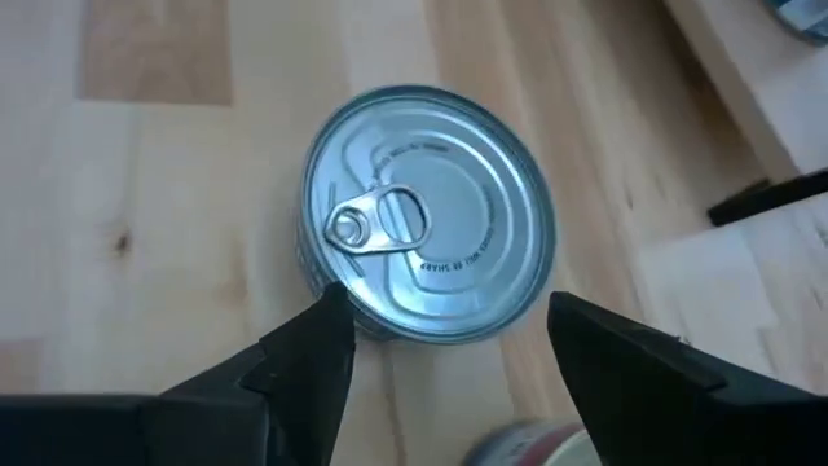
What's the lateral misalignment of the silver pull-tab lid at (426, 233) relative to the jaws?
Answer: Maybe 0.9 cm left.
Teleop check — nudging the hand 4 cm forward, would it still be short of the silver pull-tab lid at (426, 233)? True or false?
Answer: False.
